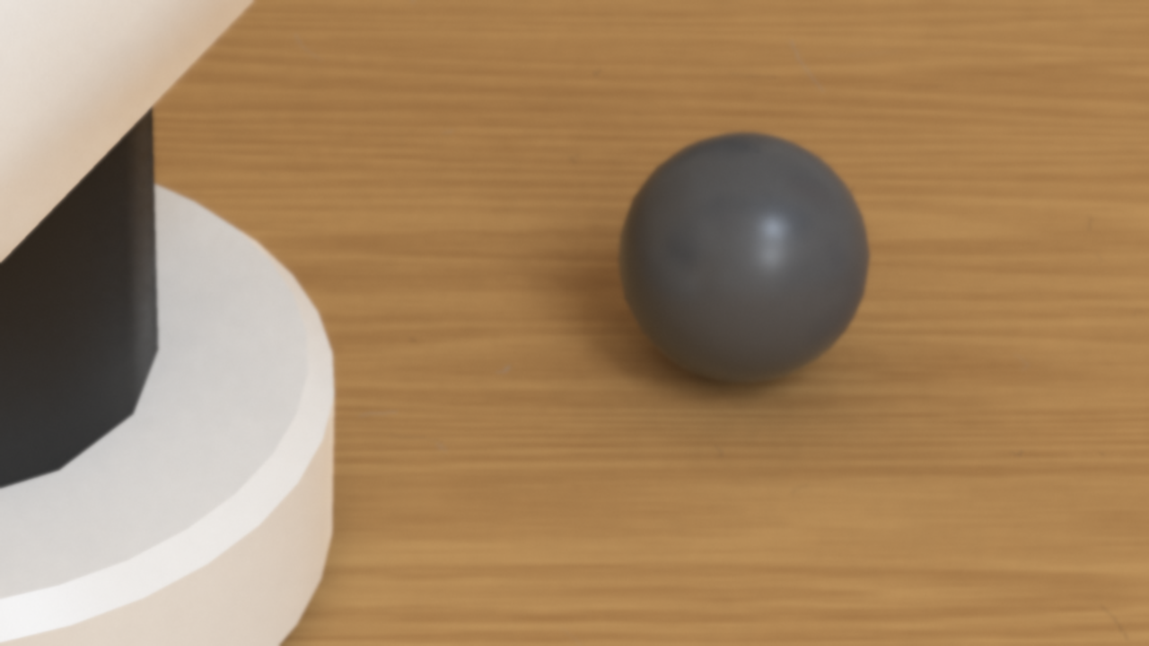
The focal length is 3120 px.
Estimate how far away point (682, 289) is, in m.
0.52
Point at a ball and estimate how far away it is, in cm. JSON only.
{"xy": [743, 257], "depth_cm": 51.0}
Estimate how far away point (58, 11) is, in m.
0.38
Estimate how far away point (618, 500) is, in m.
0.51
